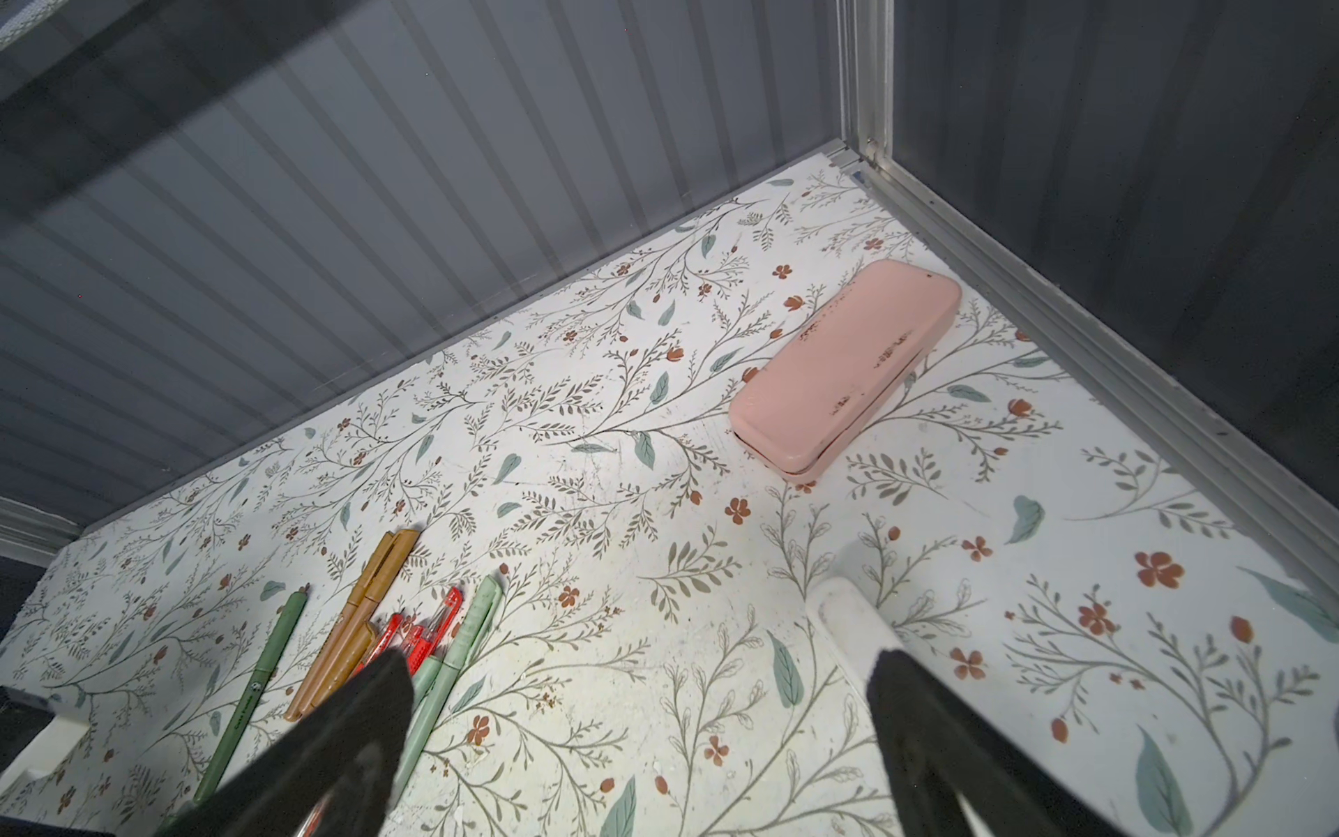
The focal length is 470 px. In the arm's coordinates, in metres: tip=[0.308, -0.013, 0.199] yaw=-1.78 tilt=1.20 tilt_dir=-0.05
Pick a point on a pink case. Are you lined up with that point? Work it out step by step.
Pink case: at (811, 399)
Where the gripper would land if lowered straight down: (787, 772)
Offset right in the picture ≈ 0.051 m
Offset up in the picture ≈ 0.177 m
Picture right, in the arm's axes = (cos(yaw), sin(yaw)) = (cos(-1.78), sin(-1.78)) = (-0.208, -0.978)
Picture up, in the arm's axes = (-sin(yaw), cos(yaw)) = (0.978, -0.208)
Move = offset right · picture right + offset up · picture up = 0.051 · (-0.208, -0.978) + 0.177 · (0.978, -0.208) = (0.162, -0.087) m
Goal = tip + move = (0.308, -0.013) + (0.162, -0.087) = (0.470, -0.100) m
Distance to move = √(0.162² + (-0.087)²) = 0.184 m
Lined up (within 0.02 m)? 0.184 ≥ 0.02, so no
